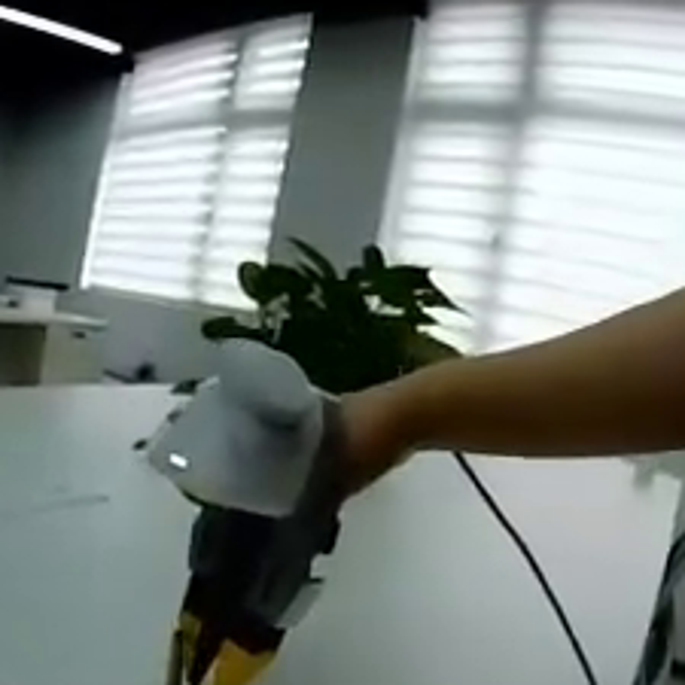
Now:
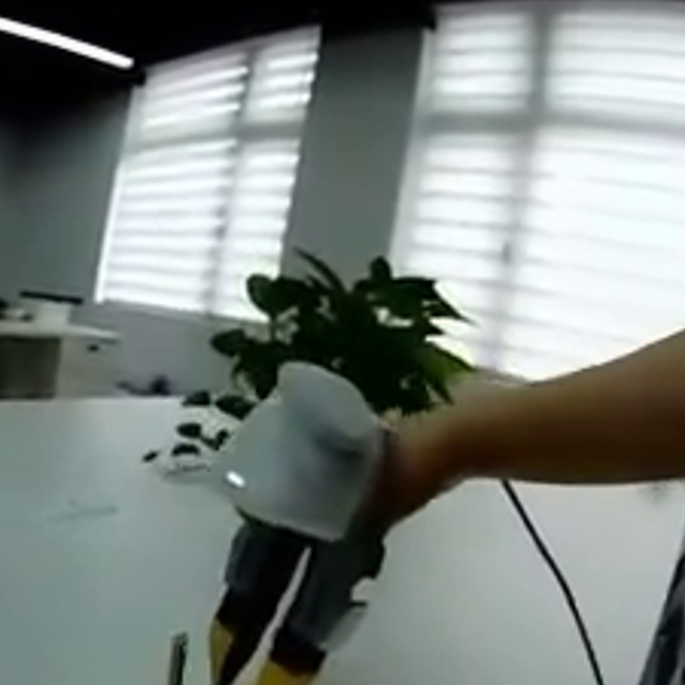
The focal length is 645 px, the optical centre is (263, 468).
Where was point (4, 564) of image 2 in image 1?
out of view
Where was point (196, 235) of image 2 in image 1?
[184, 222]
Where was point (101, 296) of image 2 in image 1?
[87, 283]
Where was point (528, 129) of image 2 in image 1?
[519, 119]
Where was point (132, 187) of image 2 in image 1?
[120, 173]
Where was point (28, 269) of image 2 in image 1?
[15, 255]
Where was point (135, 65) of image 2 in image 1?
[124, 51]
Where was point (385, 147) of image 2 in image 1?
[375, 135]
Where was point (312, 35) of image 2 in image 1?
[303, 22]
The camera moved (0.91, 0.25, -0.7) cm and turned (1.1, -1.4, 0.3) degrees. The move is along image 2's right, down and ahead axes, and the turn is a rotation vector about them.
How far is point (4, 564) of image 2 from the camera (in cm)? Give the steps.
Same point in image 1: out of view, so can't triangulate
Depth ≈ 53.3 cm
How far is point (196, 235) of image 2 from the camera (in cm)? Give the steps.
Same point in image 1: (184, 222)
Lens distortion: too large to triangulate
Depth ≈ 359.0 cm
